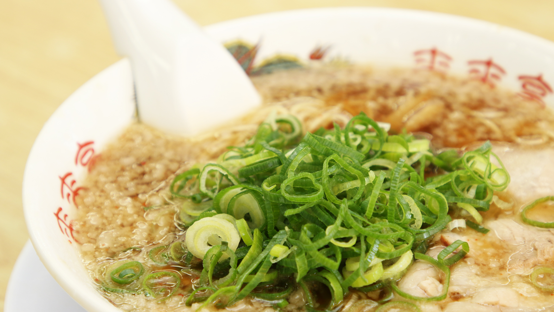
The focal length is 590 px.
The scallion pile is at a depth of 161 millimetres.
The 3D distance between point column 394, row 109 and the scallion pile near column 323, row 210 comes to 89 millimetres.
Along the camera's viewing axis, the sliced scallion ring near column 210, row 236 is 165 millimetres out.
